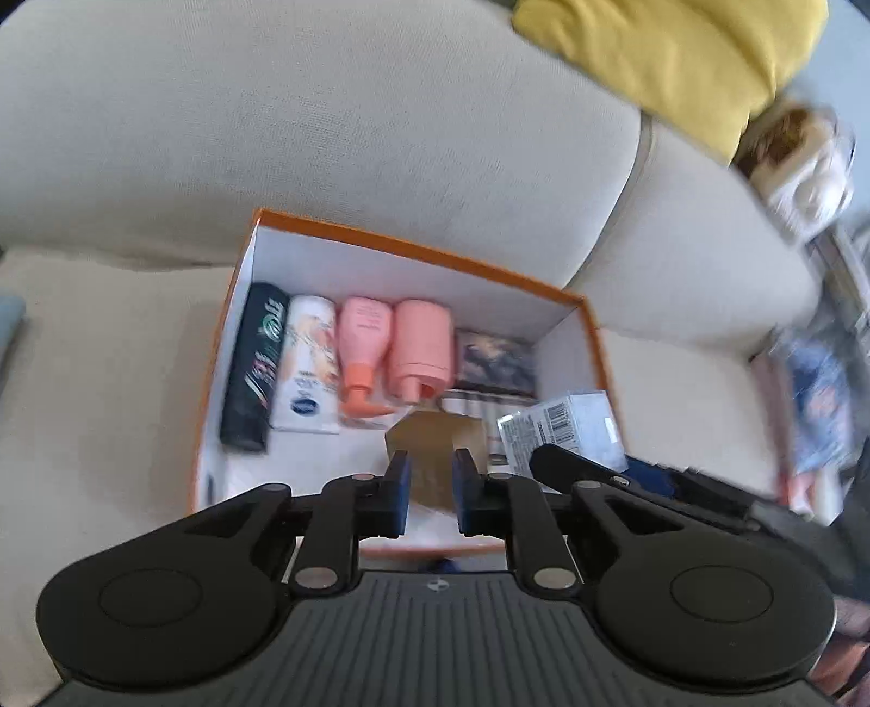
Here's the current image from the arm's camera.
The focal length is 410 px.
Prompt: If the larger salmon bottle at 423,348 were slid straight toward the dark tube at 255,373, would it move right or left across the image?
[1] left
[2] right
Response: [1] left

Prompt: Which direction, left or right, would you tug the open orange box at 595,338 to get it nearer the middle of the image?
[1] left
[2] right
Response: [1] left

